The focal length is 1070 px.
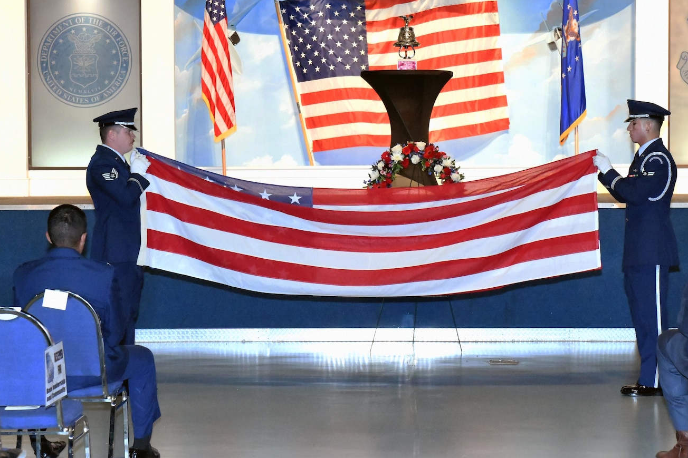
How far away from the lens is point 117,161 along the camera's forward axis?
231 inches

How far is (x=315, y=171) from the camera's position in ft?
38.0

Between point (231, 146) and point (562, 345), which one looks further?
point (231, 146)

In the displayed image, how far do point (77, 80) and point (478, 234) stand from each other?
245 inches

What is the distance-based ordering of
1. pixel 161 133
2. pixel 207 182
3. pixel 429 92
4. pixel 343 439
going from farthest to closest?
1. pixel 161 133
2. pixel 429 92
3. pixel 207 182
4. pixel 343 439

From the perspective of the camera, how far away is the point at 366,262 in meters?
6.80

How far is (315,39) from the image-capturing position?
11578 mm

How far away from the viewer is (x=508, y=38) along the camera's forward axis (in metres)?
11.6

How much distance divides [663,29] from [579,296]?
466cm

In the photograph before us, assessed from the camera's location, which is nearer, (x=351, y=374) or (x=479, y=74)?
(x=351, y=374)

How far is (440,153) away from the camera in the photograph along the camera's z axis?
7.52 metres

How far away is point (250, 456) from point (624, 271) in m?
2.77

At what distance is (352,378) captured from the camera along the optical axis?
667cm

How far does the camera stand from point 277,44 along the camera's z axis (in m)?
11.7

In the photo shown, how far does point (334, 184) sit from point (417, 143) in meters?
4.12

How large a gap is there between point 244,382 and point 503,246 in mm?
1823

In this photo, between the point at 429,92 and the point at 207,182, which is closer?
the point at 207,182

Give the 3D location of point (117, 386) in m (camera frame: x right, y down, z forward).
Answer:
(-0.94, 0.65, 4.43)

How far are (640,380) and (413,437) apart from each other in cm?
176

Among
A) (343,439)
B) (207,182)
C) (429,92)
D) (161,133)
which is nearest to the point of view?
(343,439)

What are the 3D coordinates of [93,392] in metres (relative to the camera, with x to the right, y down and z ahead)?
(-1.00, 0.66, 4.28)

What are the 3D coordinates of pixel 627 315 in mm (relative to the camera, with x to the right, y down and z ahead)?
(2104, 643, 7888)

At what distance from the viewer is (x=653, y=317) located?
6.25 m
